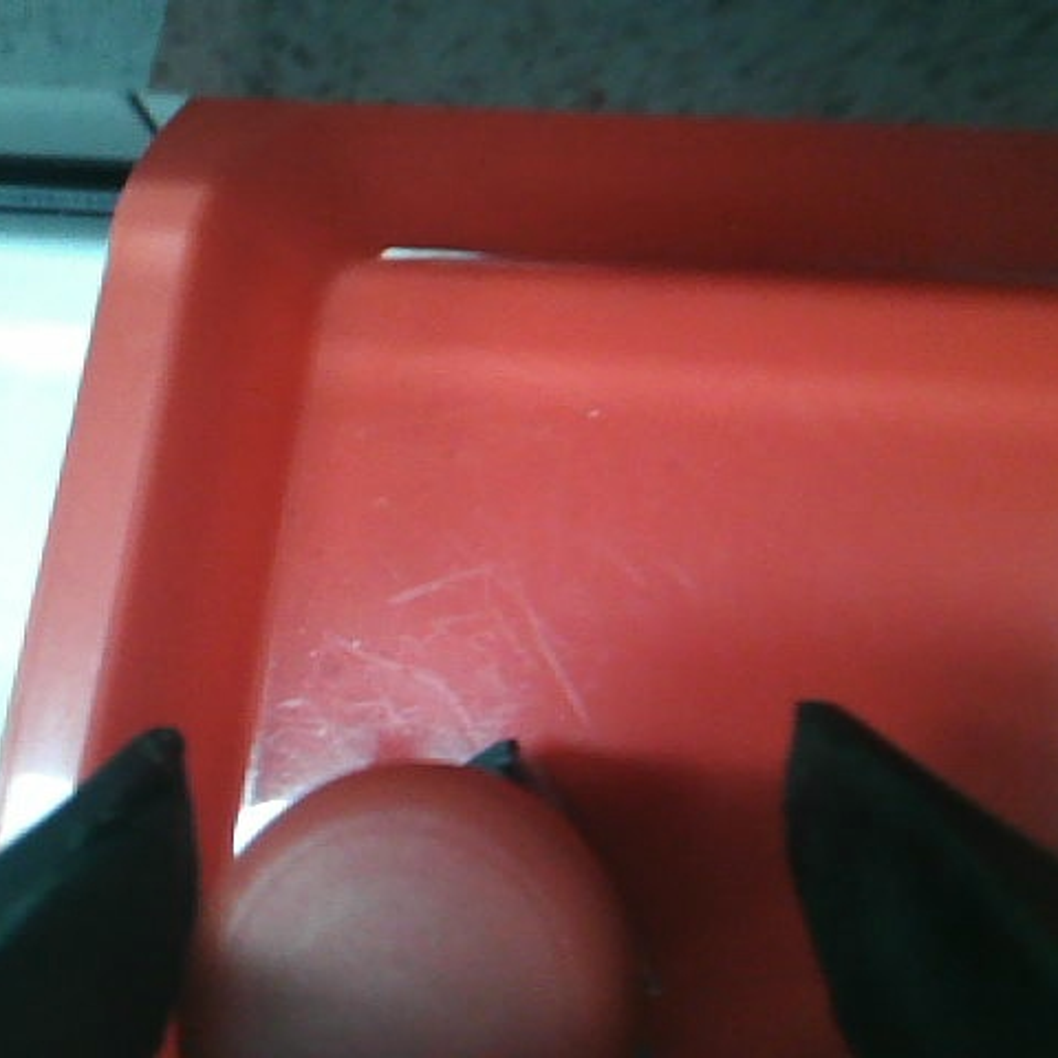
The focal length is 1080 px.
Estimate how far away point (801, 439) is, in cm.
17.3
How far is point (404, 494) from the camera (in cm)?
17.9
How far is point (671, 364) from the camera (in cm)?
17.8
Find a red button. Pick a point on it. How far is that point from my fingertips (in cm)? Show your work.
Where the fingertips would meet: at (505, 801), depth ~ 11.7 cm
Red button: at (430, 913), depth ~ 8.8 cm
Ahead = object depth - fingertip depth = 8.8 - 11.7 = -2.9 cm
Right of the fingertips ~ -0.7 cm
Down from the fingertips ~ 0.1 cm
Straight-line distance = sqrt(ahead**2 + right**2 + down**2) = sqrt((-2.9)**2 + (-0.7)**2 + 0.1**2) = 3.0 cm
